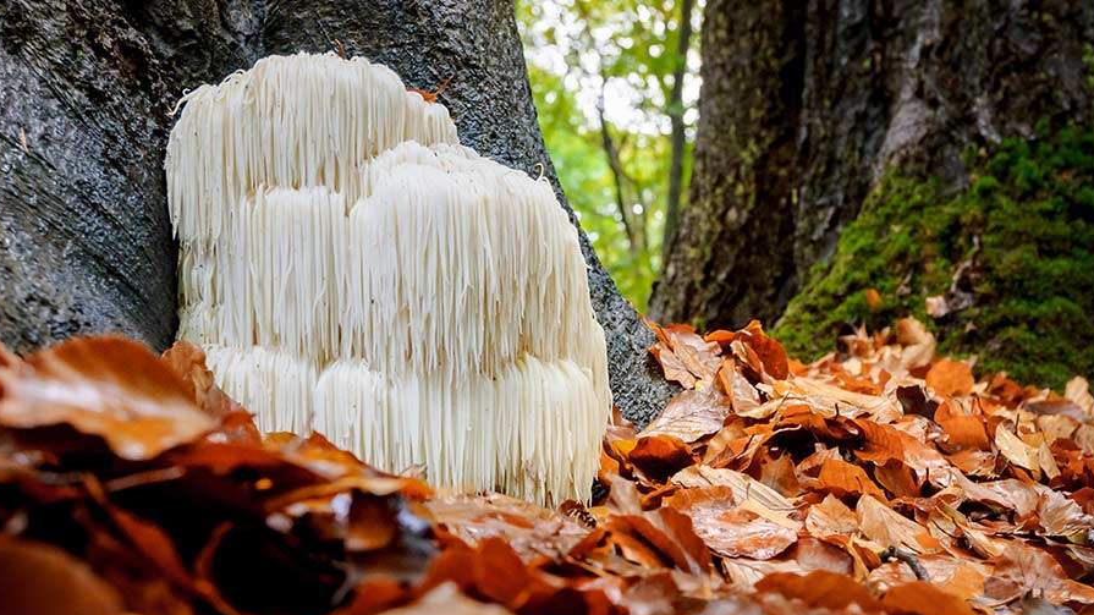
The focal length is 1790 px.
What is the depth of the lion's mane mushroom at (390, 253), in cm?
111.3
